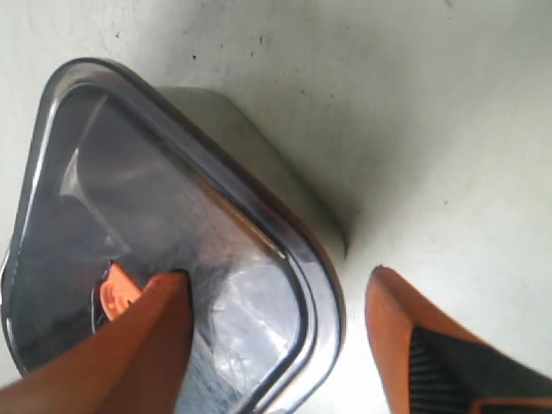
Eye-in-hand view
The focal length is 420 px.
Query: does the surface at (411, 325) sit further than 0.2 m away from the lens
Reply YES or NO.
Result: NO
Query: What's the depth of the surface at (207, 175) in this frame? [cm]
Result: around 14.8 cm
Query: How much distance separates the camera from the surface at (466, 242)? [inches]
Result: around 7.1 in
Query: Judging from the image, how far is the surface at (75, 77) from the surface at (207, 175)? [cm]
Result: around 7.6 cm
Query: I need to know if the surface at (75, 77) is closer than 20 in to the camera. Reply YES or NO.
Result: YES
